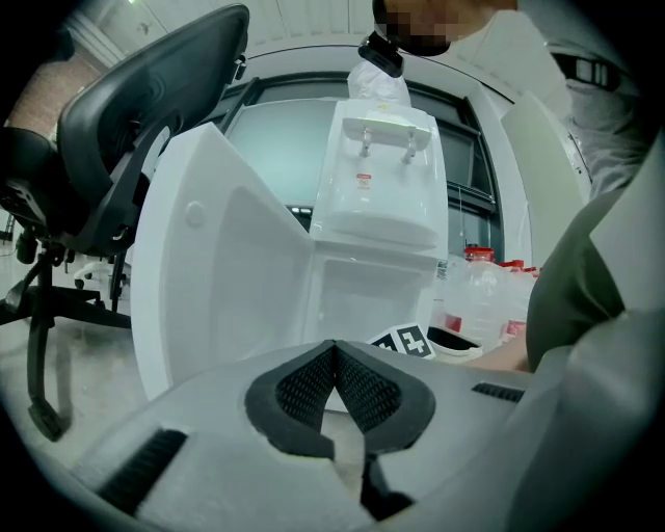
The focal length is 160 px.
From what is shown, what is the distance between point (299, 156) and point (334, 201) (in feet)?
3.589

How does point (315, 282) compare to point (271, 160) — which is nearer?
point (315, 282)

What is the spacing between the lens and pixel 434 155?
1.023 feet

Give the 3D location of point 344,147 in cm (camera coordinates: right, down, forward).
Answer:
(3.1, -30.1, 35.0)

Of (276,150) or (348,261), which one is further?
(276,150)

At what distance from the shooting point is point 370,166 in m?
0.349

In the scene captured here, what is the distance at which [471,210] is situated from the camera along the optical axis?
3.322 feet

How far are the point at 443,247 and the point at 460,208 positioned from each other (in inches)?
45.51

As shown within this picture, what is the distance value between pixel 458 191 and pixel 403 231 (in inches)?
45.06

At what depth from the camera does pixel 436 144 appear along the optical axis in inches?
12.24

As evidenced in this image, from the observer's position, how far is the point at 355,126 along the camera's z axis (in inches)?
13.26

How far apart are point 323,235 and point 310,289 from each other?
12.3 centimetres

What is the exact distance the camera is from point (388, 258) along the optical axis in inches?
13.12

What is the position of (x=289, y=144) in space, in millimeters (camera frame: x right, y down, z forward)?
(-366, -1007, 1119)

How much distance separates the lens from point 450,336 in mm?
434

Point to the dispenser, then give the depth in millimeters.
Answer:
[377,178], 344 millimeters

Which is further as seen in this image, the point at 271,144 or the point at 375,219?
the point at 271,144

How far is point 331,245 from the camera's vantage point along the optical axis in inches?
12.92
